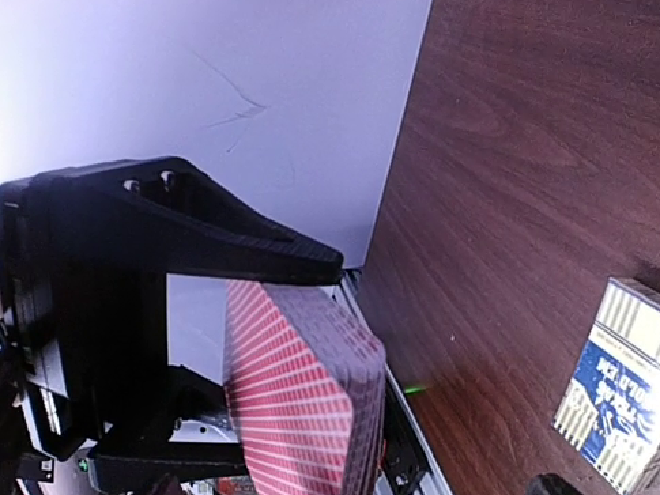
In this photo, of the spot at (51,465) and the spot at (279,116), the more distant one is the spot at (51,465).
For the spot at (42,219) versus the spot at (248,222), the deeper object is the spot at (248,222).
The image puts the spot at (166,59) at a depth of 44.9 centimeters.
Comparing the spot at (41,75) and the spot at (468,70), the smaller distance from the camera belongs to the spot at (468,70).
